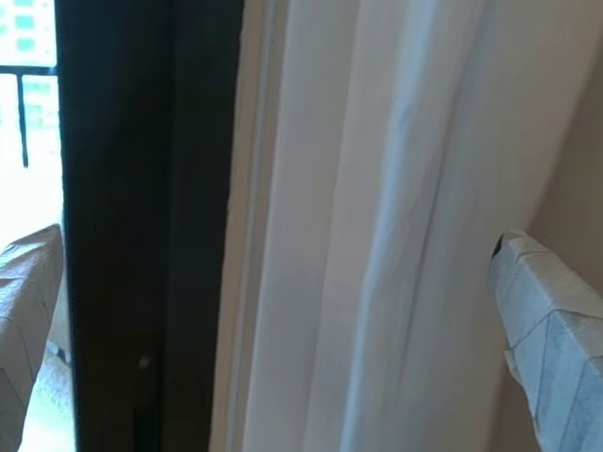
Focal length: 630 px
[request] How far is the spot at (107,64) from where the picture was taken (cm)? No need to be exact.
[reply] The camera is separated from the spot at (107,64) by 41 centimeters.
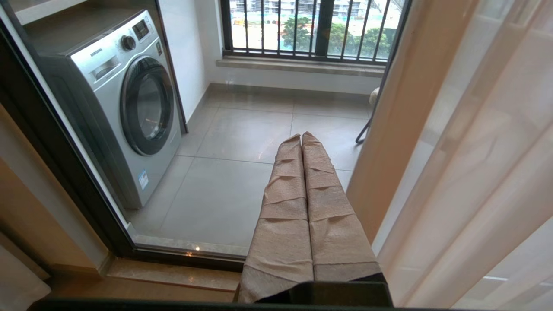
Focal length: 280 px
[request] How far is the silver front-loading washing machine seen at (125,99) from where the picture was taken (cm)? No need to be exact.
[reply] The camera is separated from the silver front-loading washing machine seen at (125,99) by 116 centimeters.
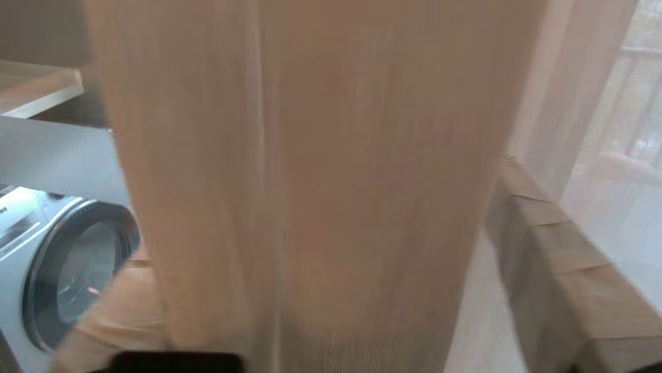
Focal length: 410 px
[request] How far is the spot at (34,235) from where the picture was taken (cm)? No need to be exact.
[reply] The camera is separated from the spot at (34,235) by 108 centimeters.
